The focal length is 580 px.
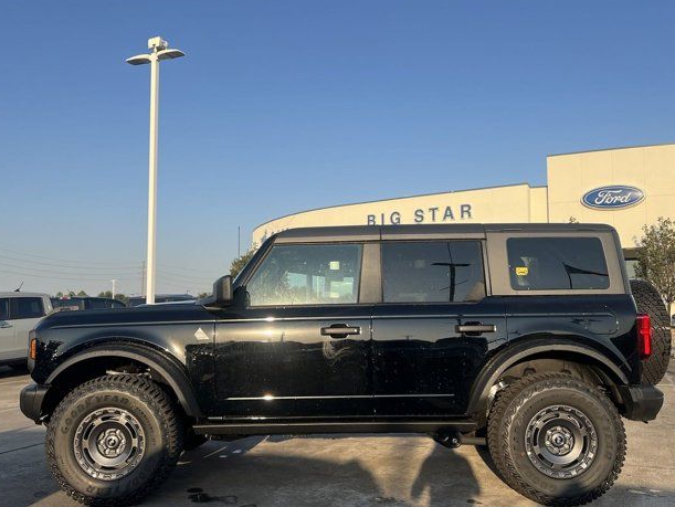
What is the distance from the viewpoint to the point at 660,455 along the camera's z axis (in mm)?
5438

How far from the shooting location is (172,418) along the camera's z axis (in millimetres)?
4336

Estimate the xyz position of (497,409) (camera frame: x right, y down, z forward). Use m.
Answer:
(1.21, 1.18, 4.34)

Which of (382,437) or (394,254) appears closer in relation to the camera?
(394,254)

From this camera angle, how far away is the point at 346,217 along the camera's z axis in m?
38.3

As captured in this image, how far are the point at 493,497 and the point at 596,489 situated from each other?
0.72 metres

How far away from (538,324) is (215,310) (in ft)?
8.00

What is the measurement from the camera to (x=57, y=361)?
14.4 ft

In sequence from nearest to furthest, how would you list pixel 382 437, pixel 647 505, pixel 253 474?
1. pixel 647 505
2. pixel 253 474
3. pixel 382 437

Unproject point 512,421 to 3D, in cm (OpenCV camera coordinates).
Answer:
(128, 123, 419)

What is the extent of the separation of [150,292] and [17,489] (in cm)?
967

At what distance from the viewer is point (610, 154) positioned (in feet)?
99.7

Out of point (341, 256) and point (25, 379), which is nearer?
point (341, 256)

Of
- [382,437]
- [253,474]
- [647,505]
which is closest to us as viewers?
[647,505]

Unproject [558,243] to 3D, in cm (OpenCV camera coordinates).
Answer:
(177, -8, 460)

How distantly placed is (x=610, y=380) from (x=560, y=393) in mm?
462

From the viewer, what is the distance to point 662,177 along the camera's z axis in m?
29.3

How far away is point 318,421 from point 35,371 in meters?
2.19

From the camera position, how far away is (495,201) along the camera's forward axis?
3283cm

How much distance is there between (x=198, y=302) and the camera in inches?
192

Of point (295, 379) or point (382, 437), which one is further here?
point (382, 437)

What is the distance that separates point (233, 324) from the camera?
4.39 metres

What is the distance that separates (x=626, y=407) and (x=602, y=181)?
29040 mm
